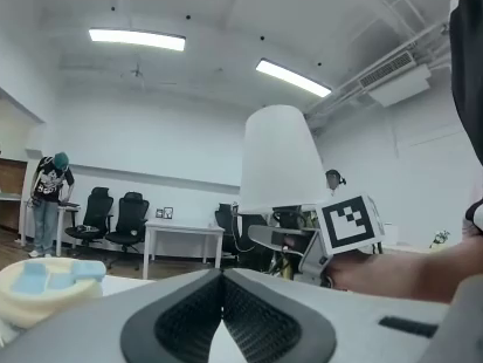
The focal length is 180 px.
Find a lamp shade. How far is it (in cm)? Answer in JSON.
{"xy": [282, 166], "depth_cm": 24.5}
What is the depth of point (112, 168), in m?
2.757
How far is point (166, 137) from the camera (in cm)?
302.4
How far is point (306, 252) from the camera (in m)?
0.213
